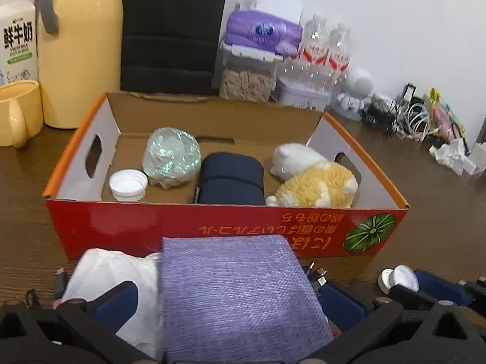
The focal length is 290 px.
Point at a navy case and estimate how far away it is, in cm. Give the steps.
Location: (229, 182)
Endpoints: (198, 177), (263, 179)
Size in the image = √((263 − 198)² + (179 − 177)²) = 65 px
Physical size ≈ 7.1 cm
Distance = focal length × physical size / size in the image = 290 × 7.1 / 65 = 31.7 cm
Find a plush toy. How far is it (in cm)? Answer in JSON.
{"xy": [313, 182], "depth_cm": 28.1}
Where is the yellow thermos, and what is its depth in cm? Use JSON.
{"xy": [78, 43], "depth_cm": 30.9}
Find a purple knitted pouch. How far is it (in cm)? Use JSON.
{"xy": [239, 294], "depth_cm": 17.1}
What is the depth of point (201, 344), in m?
0.14
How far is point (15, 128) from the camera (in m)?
0.29
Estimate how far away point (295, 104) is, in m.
0.55
